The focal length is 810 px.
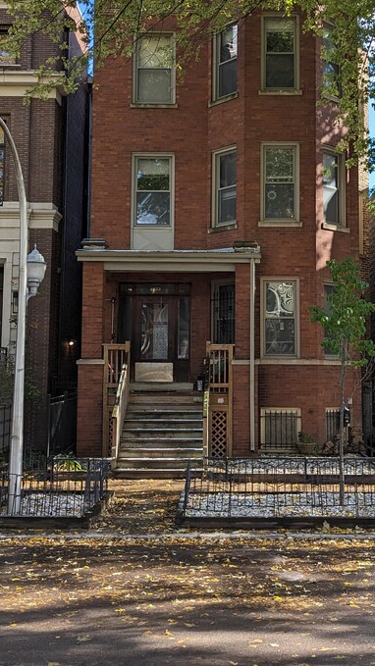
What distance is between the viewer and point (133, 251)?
19.6m

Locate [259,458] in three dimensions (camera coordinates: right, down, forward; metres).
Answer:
(1.55, 2.68, 17.64)

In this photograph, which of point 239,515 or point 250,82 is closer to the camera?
point 239,515

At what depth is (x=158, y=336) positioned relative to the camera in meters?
21.8

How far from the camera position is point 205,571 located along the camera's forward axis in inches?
396

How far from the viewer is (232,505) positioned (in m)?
13.9

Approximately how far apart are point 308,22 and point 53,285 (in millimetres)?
9511

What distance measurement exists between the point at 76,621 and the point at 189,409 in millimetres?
11651

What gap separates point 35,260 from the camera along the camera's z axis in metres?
13.8

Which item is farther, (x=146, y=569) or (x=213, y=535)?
(x=213, y=535)

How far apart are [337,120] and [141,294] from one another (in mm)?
6951

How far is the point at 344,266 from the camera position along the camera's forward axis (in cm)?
1417

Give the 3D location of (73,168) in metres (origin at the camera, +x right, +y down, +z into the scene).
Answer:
(-3.45, -4.98, 24.48)

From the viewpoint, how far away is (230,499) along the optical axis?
12.7 meters

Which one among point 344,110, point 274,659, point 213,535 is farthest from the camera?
point 344,110

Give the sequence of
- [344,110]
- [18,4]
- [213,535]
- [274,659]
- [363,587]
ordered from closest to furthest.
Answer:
[274,659] → [363,587] → [213,535] → [18,4] → [344,110]

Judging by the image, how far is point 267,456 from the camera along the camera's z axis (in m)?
18.9

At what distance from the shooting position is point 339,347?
51.1 ft

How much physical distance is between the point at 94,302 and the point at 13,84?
21.3ft

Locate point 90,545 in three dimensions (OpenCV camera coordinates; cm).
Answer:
(-133, 294, 1166)

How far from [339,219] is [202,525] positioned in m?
10.9

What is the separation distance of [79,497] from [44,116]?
441 inches
